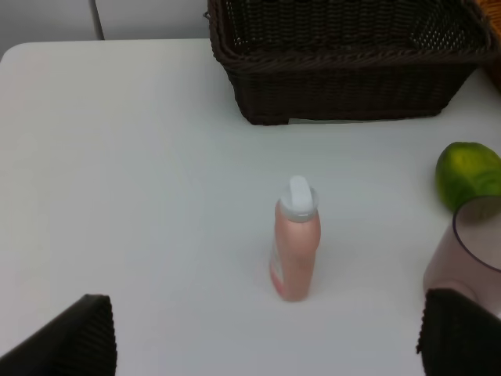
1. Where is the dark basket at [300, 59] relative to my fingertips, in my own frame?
right by 0.042 m, up by 0.014 m, forward by 0.362 m
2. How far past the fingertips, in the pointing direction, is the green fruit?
0.307 m
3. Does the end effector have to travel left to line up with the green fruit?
no
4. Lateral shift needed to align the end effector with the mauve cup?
right by 0.145 m
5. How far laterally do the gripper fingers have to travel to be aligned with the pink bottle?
right by 0.028 m
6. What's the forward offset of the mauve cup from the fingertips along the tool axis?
0.184 m
